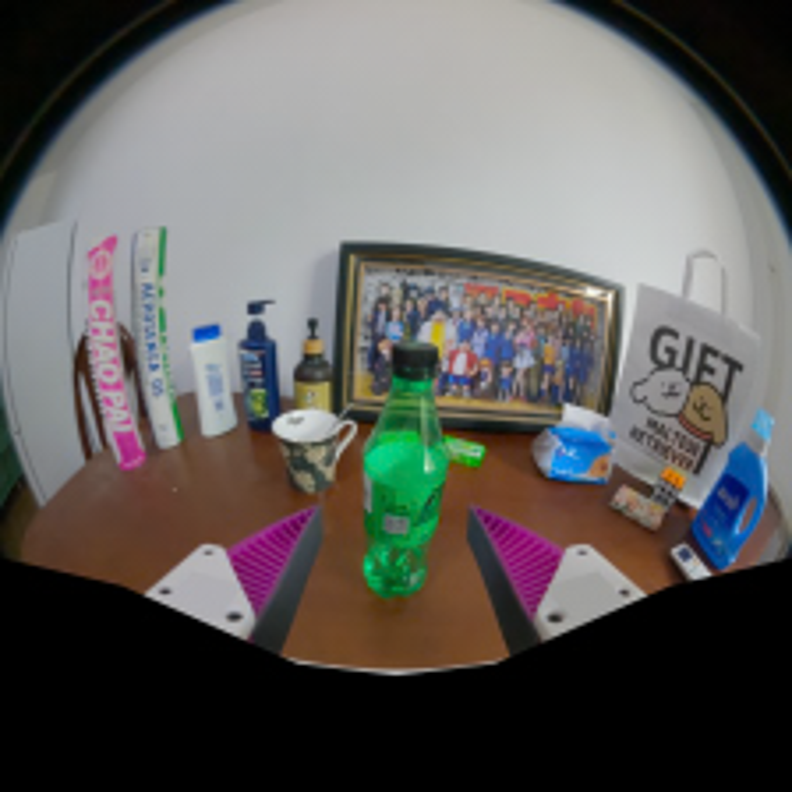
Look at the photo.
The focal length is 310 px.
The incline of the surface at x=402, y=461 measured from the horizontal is 64 degrees.
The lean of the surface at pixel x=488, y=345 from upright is 11 degrees.
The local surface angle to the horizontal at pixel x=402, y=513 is 87 degrees.
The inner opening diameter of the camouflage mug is 9 cm.
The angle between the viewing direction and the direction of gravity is 68 degrees.
